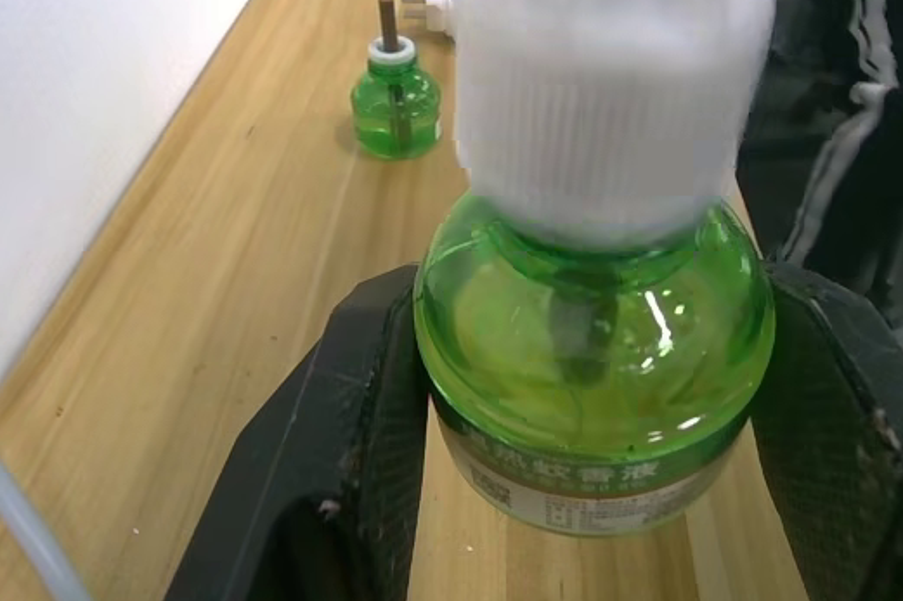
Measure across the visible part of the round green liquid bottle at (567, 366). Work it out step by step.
True span ≈ 3.7 cm
Opposite edges: (424, 362), (764, 373)
Apparent span = √((764 - 424)² + (373 - 362)²) = 340 px
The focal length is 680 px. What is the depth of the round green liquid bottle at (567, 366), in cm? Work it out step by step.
Depth = focal length · true span / apparent span = 680 · 3.7 / 340 = 7.4 cm
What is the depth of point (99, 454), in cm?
20.8
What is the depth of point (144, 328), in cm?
24.2
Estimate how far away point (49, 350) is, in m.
0.234
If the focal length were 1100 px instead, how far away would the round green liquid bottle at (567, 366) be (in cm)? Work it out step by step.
Depth = focal length · true span / apparent span = 1100 · 3.7 / 340 = 12.0 cm
